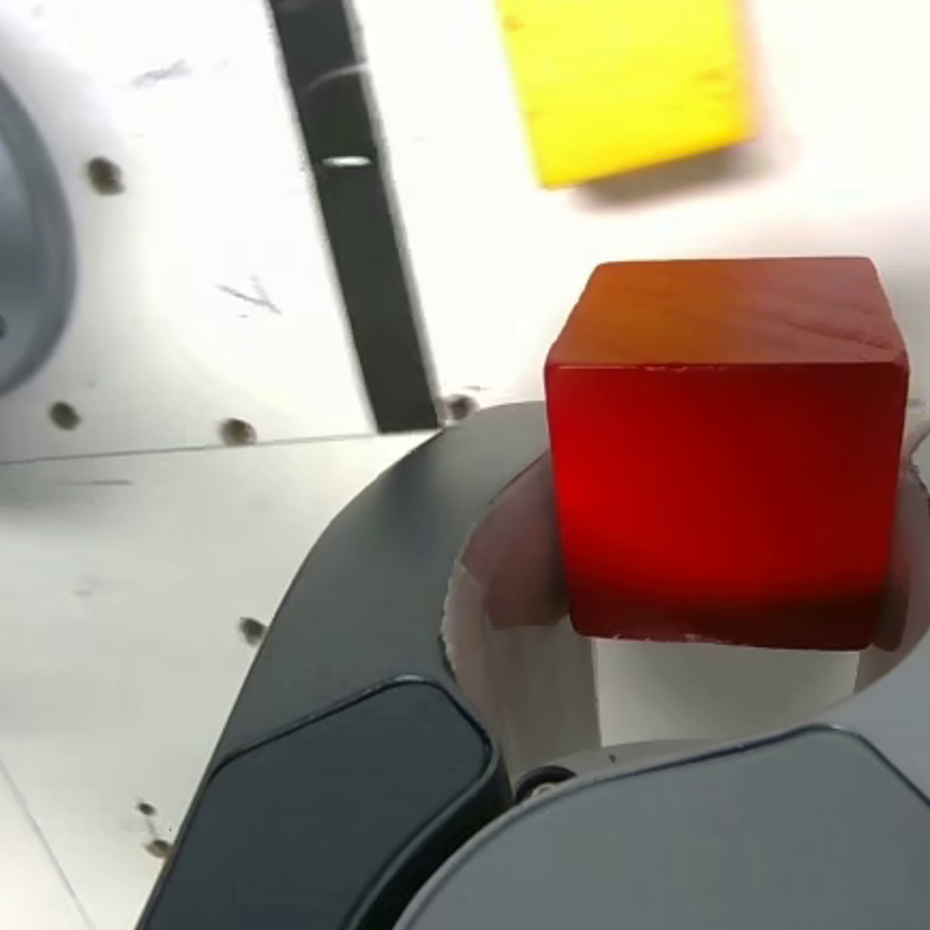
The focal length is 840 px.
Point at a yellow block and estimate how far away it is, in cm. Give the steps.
Pixel: (628, 65)
Edges: (516, 82), (739, 46)
Size in the image = sqrt((739 - 516)^2 + (82 - 46)^2) = 226 px
Actual size ≈ 3.9 cm
Distance from the camera = focal length * actual size / size in the image = 840 * 3.9 / 226 = 14.5 cm
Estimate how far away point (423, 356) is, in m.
0.214
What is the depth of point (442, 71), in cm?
18.4
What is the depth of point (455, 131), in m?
0.189
